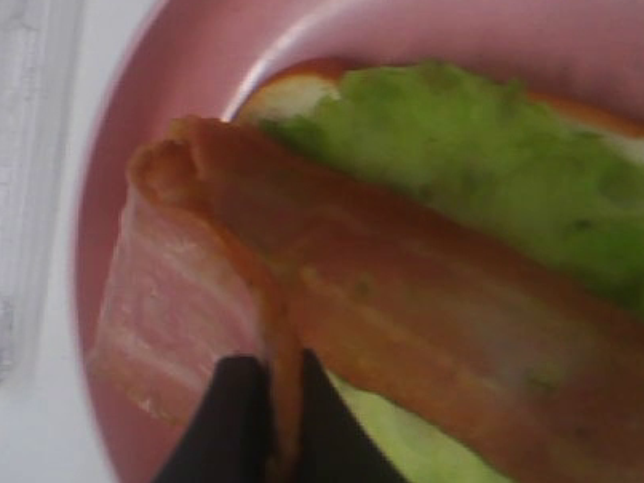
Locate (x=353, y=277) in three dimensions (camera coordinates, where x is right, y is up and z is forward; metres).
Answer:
(0.007, -0.008, 0.174)

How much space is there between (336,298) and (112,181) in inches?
2.99

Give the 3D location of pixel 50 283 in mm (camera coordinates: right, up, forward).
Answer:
(-91, -14, 262)

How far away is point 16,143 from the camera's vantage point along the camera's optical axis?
26.0 cm

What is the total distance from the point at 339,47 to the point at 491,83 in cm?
4.6

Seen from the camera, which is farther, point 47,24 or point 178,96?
point 47,24

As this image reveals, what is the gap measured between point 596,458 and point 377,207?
2.50 inches

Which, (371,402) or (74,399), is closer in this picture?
(371,402)

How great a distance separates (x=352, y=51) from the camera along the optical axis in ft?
0.66

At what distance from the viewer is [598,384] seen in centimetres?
15.7

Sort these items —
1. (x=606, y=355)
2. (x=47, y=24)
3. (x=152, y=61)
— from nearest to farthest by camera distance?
(x=606, y=355)
(x=152, y=61)
(x=47, y=24)

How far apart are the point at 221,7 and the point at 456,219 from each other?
0.08 m

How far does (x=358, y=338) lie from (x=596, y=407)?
0.05 meters

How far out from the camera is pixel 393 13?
19.6 cm

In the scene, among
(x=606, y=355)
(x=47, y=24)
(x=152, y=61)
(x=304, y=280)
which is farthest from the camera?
(x=47, y=24)

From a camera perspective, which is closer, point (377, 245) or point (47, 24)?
point (377, 245)

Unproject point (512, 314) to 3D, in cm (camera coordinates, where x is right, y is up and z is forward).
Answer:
(3.7, -1.4, 16.3)

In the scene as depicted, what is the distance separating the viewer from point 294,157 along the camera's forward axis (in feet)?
0.60

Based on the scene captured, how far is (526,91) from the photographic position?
17.1 cm

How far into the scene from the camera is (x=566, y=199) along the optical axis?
0.16 metres

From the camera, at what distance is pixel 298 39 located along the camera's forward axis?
204 millimetres

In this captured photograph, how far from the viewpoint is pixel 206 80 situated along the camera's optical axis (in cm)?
20.9

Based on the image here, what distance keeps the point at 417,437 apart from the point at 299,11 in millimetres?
107
